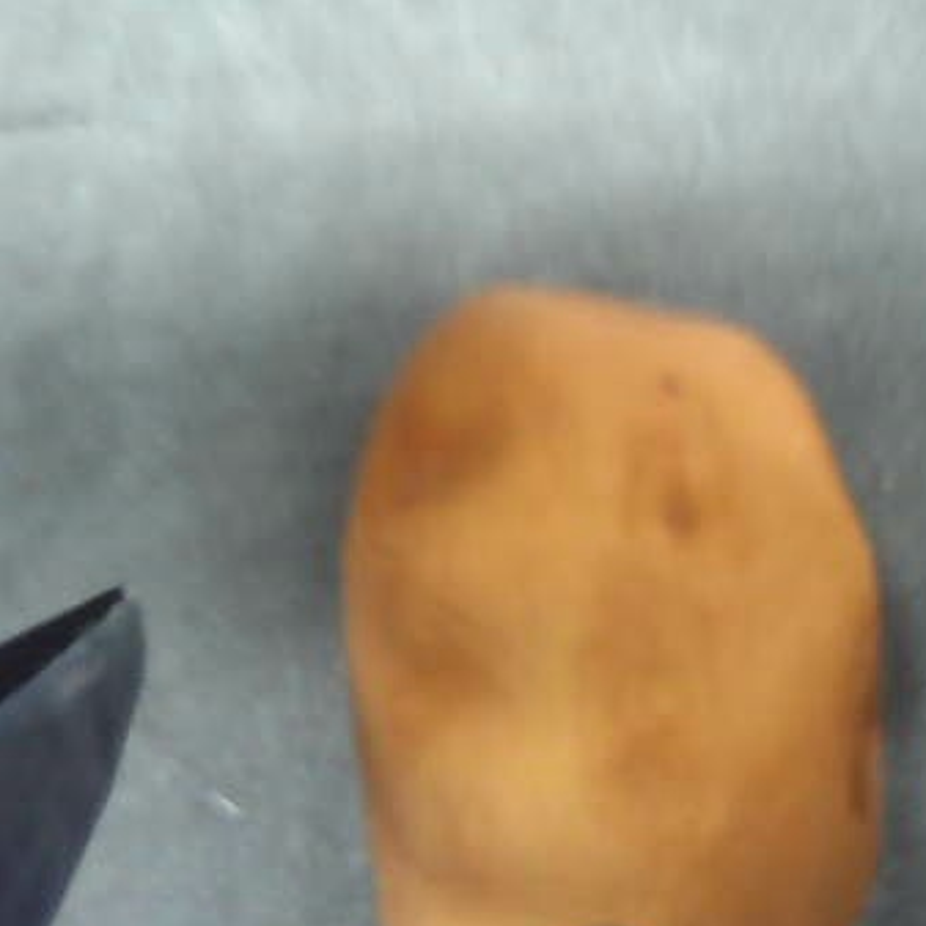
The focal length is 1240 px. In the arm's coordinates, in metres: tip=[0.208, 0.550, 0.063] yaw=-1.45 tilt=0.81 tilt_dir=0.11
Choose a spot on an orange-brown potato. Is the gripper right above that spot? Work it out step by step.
Orange-brown potato: at (597, 523)
Spot straight below the gripper: (589, 619)
Gap right in the image ≈ 0.000 m
Gap up in the image ≈ 0.004 m
Image right, in the arm's axes = (cos(yaw), sin(yaw)) = (cos(-1.45), sin(-1.45)) = (0.121, -0.993)
Image up, in the arm's axes = (-sin(yaw), cos(yaw)) = (0.993, 0.121)
Move = gap right * image right + gap up * image up = 0.000 * (0.121, -0.993) + 0.004 * (0.993, 0.121) = (0.004, 0.000) m
Target = tip + move = (0.208, 0.550) + (0.004, 0.000) = (0.212, 0.550) m
Distance to move = sqrt(0.004^2 + 0.000^2) = 0.004 m
Lined up (within 0.02 m)? 0.004 < 0.02, so yes
